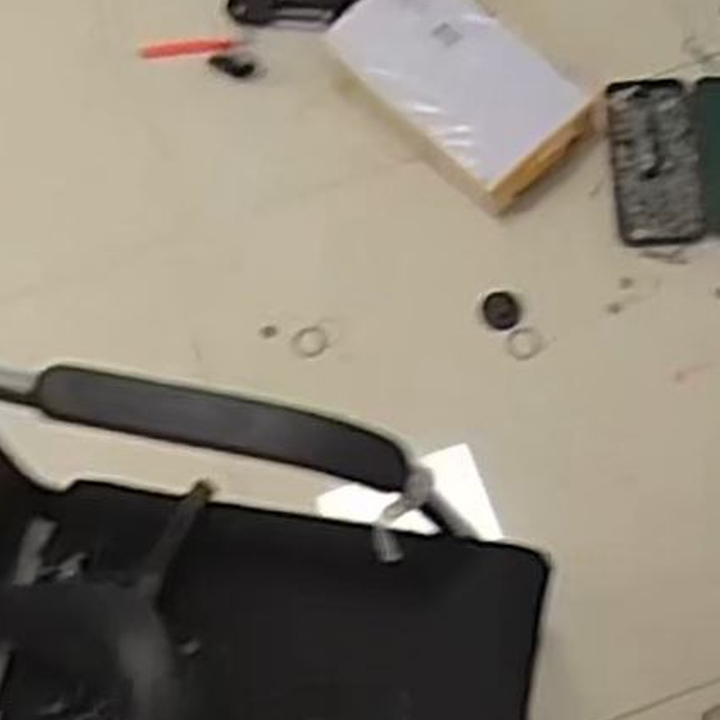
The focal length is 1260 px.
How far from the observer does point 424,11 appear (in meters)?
1.707

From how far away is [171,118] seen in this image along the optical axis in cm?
179.3

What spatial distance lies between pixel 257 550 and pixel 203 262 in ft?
2.244

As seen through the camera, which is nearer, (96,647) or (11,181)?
(96,647)

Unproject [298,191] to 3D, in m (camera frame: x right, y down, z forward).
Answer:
(-0.080, -0.225, 1.704)

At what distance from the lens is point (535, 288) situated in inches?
64.29

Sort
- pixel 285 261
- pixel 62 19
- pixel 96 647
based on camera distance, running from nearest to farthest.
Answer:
pixel 96 647
pixel 285 261
pixel 62 19

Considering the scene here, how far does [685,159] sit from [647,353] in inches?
10.87

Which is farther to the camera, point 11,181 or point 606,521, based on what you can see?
point 11,181

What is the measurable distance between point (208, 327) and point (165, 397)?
74.9cm

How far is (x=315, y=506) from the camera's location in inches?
44.52

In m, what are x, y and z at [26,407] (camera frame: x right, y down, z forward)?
(-0.251, 0.036, 0.996)

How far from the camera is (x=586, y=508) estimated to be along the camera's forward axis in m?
1.523

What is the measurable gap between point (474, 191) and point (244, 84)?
1.238 ft

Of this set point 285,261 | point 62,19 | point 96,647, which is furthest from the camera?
point 62,19

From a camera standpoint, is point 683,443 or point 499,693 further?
point 683,443

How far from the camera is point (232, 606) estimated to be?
107.2cm

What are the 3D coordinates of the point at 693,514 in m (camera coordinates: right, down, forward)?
(0.406, 0.190, 1.500)

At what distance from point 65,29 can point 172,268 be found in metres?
0.438

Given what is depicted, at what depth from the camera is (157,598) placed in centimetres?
105.9

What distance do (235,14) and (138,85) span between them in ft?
0.575

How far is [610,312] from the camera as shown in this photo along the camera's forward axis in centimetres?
161.0

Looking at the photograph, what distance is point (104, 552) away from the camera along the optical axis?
1070mm
